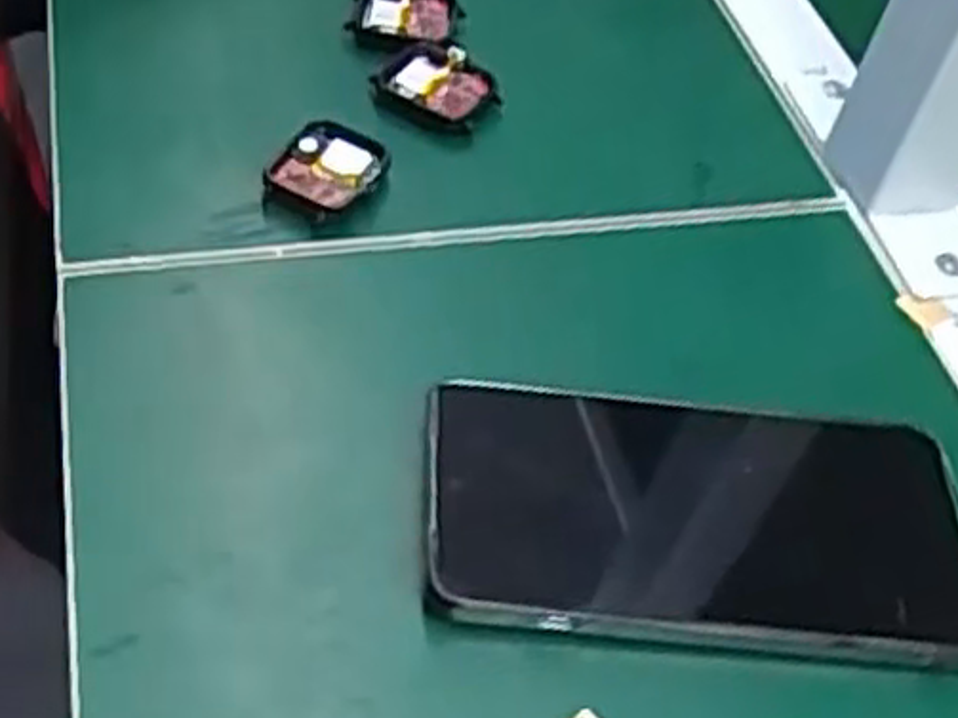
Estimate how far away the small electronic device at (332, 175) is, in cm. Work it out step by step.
Opposite edges: (264, 169), (387, 169)
Actual span ~ 4.6 cm
Apparent span = 387 - 264 = 123 px
Focal length ~ 1310 px
Distance = focal length * actual span / apparent span = 1310 * 4.6 / 123 = 49.0 cm
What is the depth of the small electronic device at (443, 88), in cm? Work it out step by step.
Opposite edges: (372, 88), (498, 88)
Actual span ~ 5.0 cm
Apparent span = 498 - 372 = 126 px
Distance = focal length * actual span / apparent span = 1310 * 5.0 / 126 = 52.0 cm
